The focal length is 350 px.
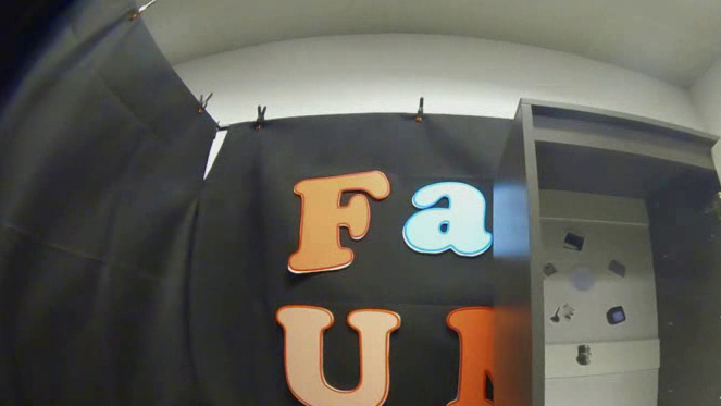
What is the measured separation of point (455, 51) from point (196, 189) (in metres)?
1.55

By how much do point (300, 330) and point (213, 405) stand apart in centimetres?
36.6

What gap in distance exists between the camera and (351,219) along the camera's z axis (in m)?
0.89

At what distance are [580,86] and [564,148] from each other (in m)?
1.57

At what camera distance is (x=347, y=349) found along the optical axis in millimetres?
734

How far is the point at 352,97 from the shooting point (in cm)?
177.1

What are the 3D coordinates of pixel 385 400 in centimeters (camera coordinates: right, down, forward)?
(2.5, 48.9, 66.1)

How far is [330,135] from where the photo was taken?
1085 mm

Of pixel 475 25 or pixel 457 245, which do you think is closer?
pixel 457 245

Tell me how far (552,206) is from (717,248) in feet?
1.15

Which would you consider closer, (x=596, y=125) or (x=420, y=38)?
(x=596, y=125)

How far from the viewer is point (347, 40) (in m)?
1.98

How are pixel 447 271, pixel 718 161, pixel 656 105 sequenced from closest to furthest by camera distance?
pixel 718 161 → pixel 447 271 → pixel 656 105

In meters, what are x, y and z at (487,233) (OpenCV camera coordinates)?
(0.306, 0.081, 0.793)

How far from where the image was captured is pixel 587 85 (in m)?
1.57

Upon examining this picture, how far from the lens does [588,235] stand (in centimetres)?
58.6

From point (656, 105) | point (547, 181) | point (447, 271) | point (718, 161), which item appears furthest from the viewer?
point (656, 105)

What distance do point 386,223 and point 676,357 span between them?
745mm

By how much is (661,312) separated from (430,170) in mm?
708

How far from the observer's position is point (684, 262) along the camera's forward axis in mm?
413

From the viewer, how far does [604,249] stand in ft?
1.85

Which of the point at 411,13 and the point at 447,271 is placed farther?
the point at 411,13

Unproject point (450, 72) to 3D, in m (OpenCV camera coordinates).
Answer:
(0.416, -0.816, 1.728)
